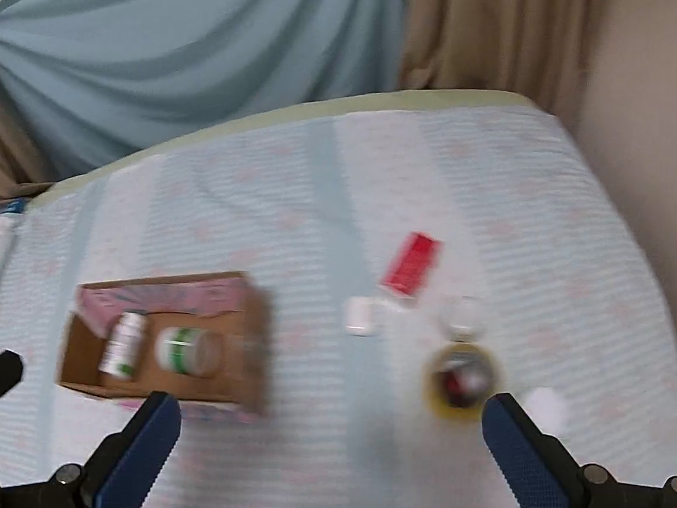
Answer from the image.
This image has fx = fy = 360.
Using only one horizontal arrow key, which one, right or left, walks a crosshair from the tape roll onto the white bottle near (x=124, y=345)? left
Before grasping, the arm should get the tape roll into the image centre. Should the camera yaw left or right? right
